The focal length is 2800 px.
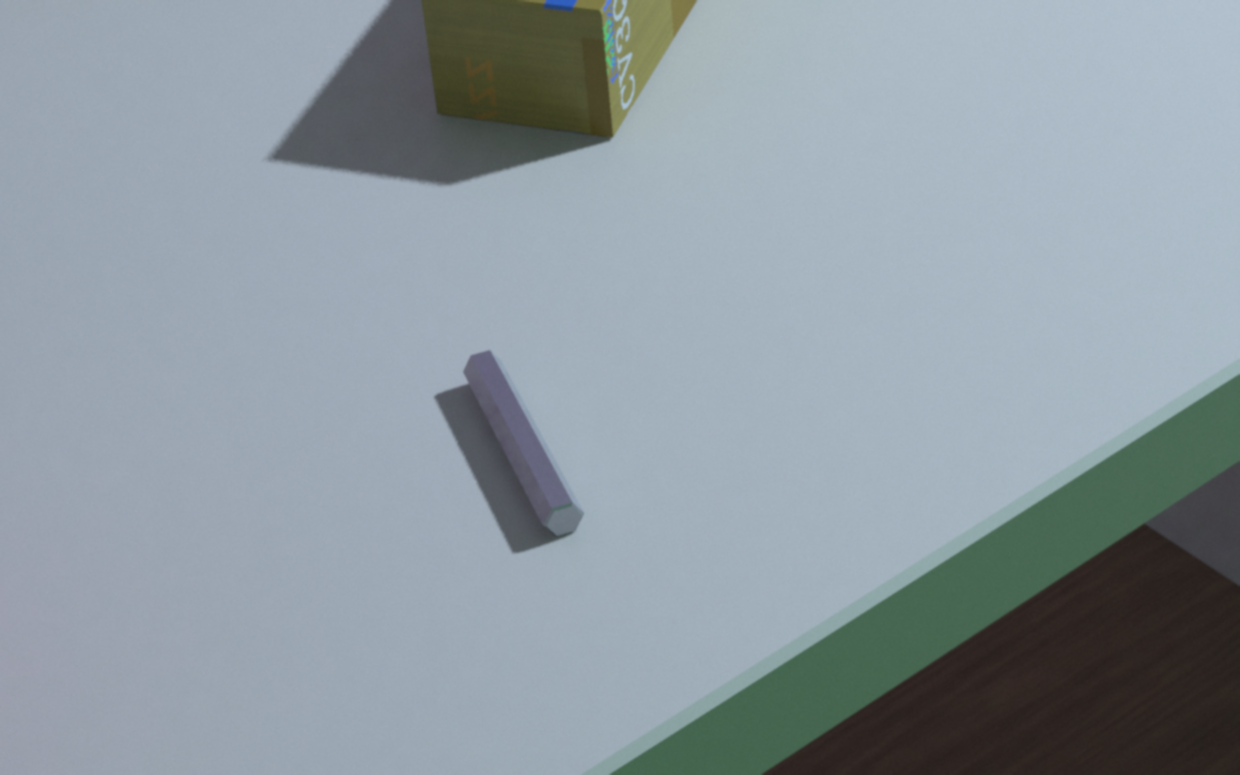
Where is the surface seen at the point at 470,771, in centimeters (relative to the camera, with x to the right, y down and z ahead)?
(-2.8, 7.2, 52.6)

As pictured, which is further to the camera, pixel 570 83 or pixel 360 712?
pixel 570 83

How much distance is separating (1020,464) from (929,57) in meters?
0.159

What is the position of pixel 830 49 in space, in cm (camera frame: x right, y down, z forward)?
(5.4, -8.6, 71.3)

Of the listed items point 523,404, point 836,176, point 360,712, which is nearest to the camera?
point 360,712

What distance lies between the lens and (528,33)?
67.7 cm

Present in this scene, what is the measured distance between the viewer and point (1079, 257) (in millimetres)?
637

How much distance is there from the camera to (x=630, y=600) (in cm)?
55.9

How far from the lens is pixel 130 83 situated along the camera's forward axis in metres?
0.726

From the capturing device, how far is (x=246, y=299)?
648mm

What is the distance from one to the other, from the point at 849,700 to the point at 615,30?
19.3 cm

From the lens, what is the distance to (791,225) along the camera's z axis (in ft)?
2.148

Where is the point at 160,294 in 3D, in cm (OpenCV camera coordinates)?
(-10.7, -2.2, 65.2)

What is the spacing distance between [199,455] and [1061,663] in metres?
0.994

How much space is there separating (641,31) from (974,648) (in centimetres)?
90.1

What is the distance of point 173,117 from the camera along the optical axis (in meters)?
0.712

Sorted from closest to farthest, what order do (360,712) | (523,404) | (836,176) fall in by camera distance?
(360,712) → (523,404) → (836,176)

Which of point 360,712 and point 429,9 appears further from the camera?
point 429,9

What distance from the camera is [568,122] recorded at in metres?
0.690

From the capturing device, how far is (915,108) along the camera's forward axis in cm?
68.9

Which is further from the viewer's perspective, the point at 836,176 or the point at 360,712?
the point at 836,176

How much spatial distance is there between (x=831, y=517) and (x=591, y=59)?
6.10 inches
